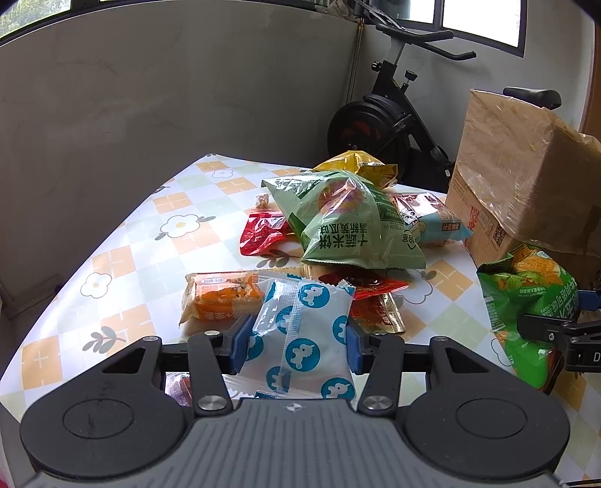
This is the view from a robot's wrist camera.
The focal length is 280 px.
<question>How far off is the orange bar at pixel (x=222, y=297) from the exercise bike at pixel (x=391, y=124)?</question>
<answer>~116.3 centimetres</answer>
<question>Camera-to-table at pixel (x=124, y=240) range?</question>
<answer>~32.8 centimetres</answer>
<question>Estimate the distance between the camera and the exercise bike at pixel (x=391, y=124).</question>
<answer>~110.0 centimetres</answer>
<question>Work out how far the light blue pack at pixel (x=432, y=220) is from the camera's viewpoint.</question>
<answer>~32.7 centimetres</answer>
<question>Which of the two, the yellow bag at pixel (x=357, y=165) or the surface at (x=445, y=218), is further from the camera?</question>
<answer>the yellow bag at pixel (x=357, y=165)</answer>
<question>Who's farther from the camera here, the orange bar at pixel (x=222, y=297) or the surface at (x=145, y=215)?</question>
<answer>the surface at (x=145, y=215)</answer>
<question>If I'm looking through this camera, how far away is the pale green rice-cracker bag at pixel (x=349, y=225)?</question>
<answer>~26.5 centimetres</answer>
